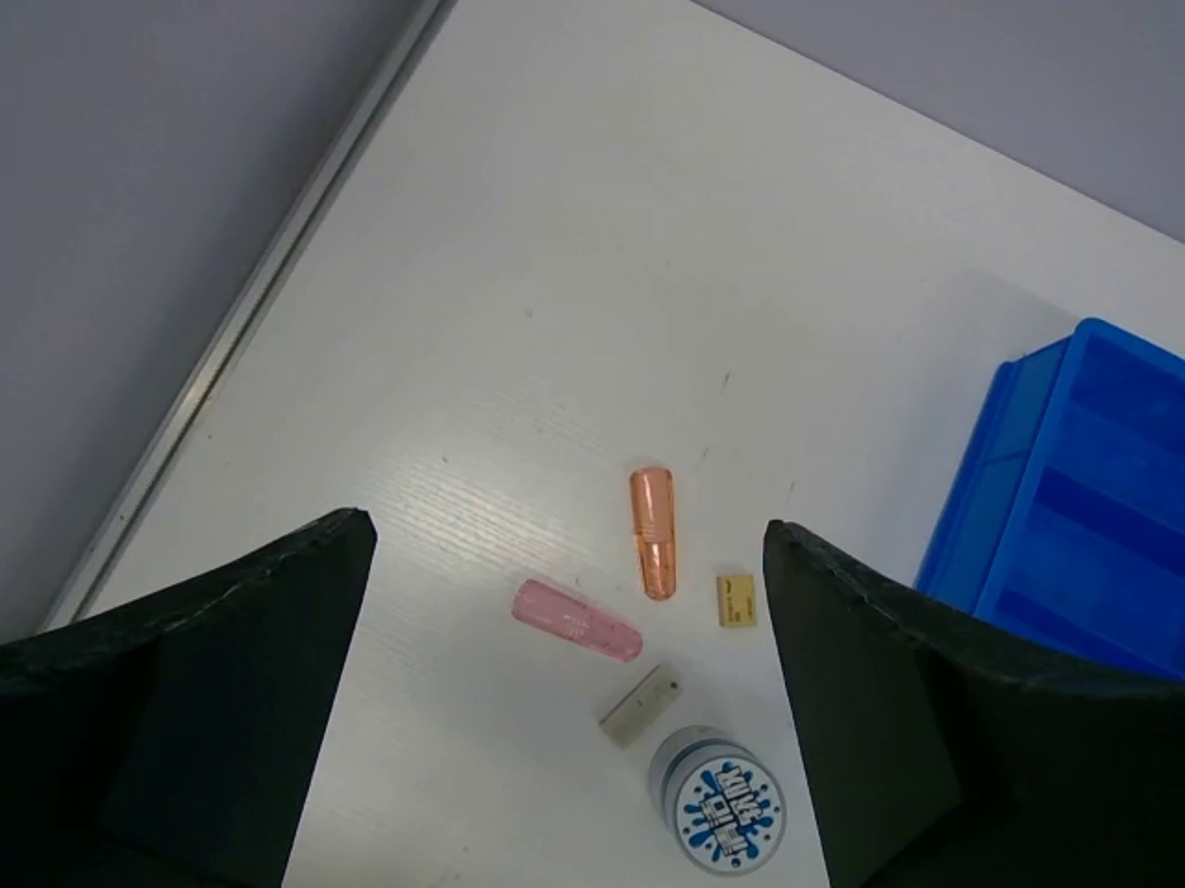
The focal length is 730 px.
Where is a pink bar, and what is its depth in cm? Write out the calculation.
Location: (545, 609)
Edge pixels: (517, 596), (640, 648)
Span in the image = √((640 − 517)² + (648 − 596)²) = 134 px
Physical span ≈ 8.4 cm
Distance = focal length × physical span ÷ span in the image = 730 × 8.4 ÷ 134 = 45.8 cm
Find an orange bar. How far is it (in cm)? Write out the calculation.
Location: (652, 485)
Edge pixels: (651, 469), (656, 600)
Span in the image = √((656 − 651)² + (600 − 469)²) = 131 px
Physical span ≈ 8.4 cm
Distance = focal length × physical span ÷ span in the image = 730 × 8.4 ÷ 131 = 46.8 cm
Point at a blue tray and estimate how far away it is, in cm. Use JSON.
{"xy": [1060, 537], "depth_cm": 49.9}
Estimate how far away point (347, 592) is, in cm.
13.8
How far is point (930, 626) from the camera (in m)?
0.09
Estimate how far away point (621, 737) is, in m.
0.45
